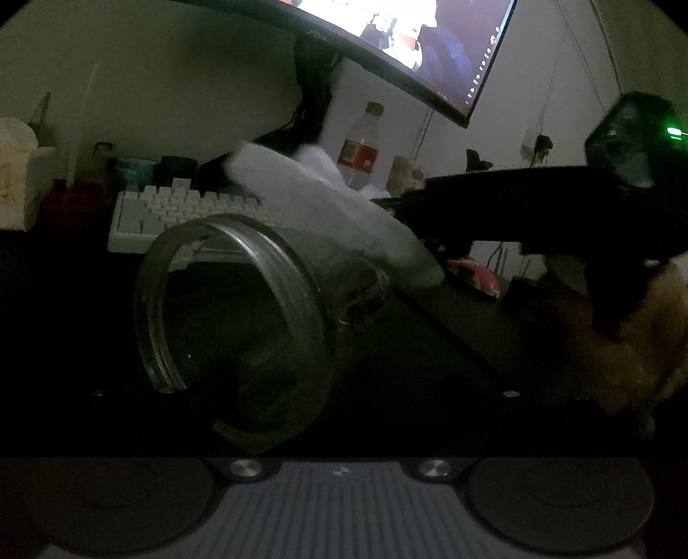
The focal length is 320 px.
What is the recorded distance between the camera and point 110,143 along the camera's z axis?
37.6 centimetres

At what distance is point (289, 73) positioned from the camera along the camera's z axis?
1.560 ft

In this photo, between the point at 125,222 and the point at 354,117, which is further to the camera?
the point at 354,117

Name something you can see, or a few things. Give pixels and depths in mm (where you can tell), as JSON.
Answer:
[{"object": "crumpled white tissue", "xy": [327, 211]}, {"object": "lit curved monitor", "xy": [412, 39], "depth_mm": 308}, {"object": "tissue box", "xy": [20, 185]}, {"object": "red-labelled plastic bottle", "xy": [359, 151], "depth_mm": 487}, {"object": "clear glass jar", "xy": [240, 310]}, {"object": "white keyboard", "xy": [181, 211], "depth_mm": 295}]

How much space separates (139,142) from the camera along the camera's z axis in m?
0.406

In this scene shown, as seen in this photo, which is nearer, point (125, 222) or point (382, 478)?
point (382, 478)

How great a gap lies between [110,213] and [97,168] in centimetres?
21.5

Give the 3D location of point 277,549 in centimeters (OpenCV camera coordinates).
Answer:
(-0.9, 3.8, 3.7)

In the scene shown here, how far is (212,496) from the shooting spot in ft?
0.157

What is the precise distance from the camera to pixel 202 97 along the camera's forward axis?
1.395ft

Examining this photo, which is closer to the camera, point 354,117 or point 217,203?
point 217,203

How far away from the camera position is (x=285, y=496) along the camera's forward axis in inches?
1.97

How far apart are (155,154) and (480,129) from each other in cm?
84.5

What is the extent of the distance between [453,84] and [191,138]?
42.8 centimetres

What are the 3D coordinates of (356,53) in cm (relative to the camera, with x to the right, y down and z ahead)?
(1.8, -28.2, 29.4)

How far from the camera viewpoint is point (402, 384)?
21.4cm

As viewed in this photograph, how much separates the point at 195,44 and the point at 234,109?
0.147 m

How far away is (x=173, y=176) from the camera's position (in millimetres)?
374
